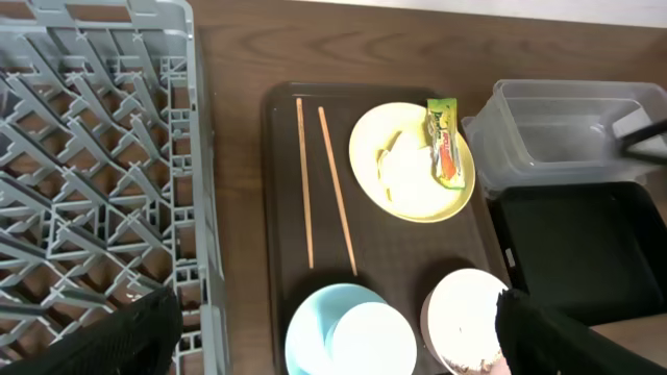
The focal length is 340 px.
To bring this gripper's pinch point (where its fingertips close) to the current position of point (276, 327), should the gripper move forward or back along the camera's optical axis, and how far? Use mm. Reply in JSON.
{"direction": "forward", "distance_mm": 270}

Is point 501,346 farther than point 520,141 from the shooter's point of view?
No

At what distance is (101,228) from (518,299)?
1.323ft

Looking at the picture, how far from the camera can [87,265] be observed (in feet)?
1.11

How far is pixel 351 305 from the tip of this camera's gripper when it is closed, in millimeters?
243

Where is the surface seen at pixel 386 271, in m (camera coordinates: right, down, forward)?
(0.062, 0.102, 0.414)

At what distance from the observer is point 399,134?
1.629 feet

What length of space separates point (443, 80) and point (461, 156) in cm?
15.5

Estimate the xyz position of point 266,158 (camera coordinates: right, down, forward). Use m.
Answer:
(-0.090, -0.037, 0.438)

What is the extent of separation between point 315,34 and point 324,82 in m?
0.11

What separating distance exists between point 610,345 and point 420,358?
0.36 meters

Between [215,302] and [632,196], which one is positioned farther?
[632,196]

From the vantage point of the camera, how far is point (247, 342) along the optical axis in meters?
0.36

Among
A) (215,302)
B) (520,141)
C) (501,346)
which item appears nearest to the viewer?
(501,346)

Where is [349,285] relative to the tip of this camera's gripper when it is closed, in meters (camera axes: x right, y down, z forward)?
(0.015, 0.068, 0.257)

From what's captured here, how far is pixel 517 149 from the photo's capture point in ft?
1.37

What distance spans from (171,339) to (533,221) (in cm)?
51.6

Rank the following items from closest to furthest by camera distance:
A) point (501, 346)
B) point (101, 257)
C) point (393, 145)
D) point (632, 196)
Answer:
point (501, 346) < point (101, 257) < point (393, 145) < point (632, 196)

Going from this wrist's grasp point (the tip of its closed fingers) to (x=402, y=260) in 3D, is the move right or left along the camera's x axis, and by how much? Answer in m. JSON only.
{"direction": "right", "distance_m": 0.085}

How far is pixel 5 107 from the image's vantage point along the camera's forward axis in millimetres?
389

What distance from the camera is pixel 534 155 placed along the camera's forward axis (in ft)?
1.76

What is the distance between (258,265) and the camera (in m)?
0.39

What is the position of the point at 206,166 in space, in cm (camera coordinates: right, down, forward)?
(-13.8, -2.3, 36.3)

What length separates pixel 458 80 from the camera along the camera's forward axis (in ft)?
1.90

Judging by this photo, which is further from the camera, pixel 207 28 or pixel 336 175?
pixel 207 28

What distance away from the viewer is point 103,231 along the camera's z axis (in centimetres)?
35.9

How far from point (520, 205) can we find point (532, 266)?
0.09m
